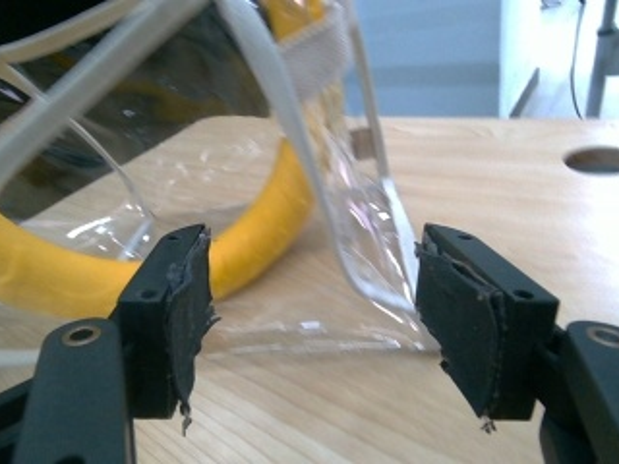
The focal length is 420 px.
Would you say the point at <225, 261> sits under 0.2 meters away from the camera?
no
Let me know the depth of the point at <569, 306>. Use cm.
It's roughly 23.5 centimeters from the lens.
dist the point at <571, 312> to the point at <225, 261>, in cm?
Straight line: 20.3 centimeters.
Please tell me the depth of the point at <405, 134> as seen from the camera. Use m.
0.464 meters or so.
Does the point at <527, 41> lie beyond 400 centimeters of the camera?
no
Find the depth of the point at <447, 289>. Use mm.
Estimated at 92 millimeters.
